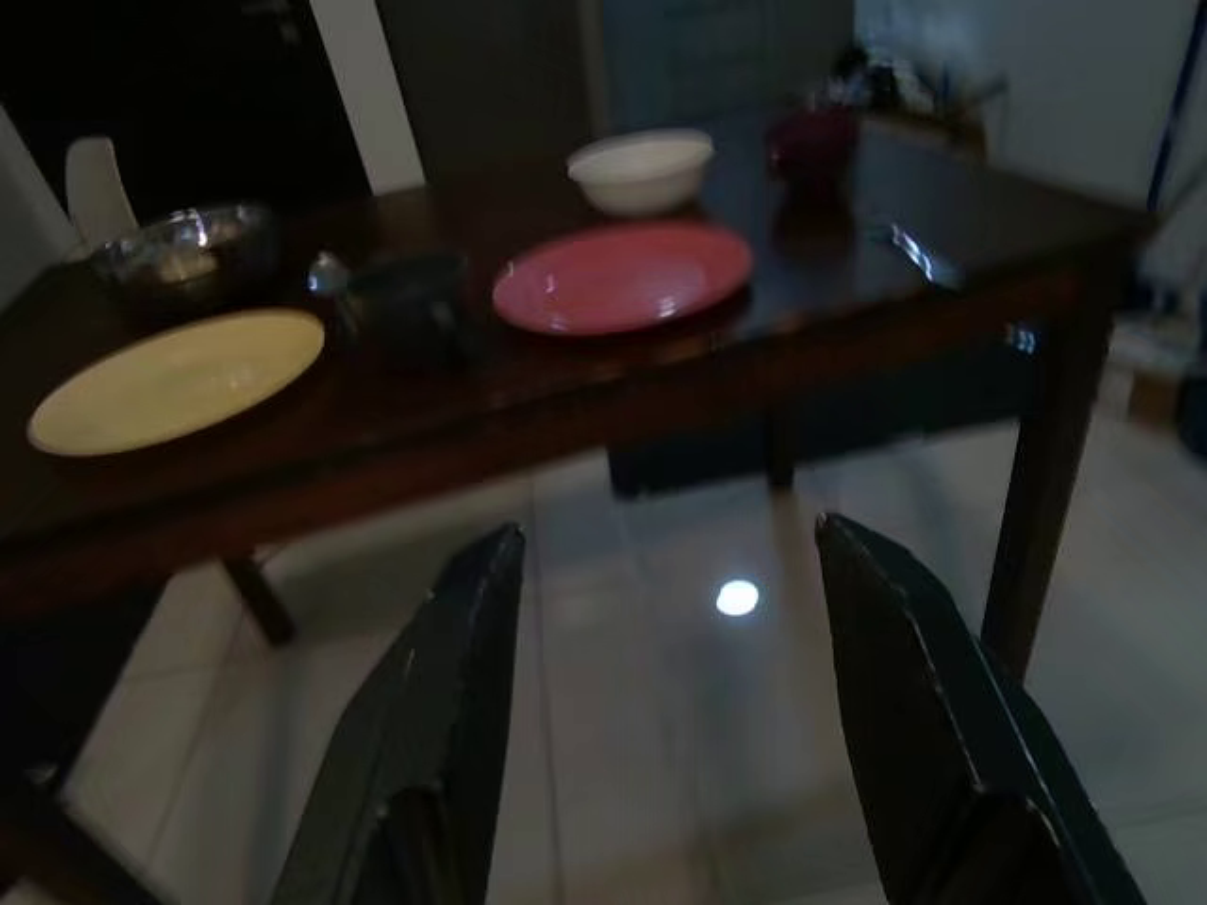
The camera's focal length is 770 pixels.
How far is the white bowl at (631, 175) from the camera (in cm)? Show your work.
Physical size ~ 12.7 cm
Edge pixels: (582, 186), (710, 160)
Size in pixels = sqrt((710 - 582)**2 + (186 - 160)**2) = 131 px
Depth = focal length * physical size / size in pixels = 770 * 12.7 / 131 = 74.6 cm
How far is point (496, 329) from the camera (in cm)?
58.0
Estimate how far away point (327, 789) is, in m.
0.068
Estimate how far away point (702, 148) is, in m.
0.798
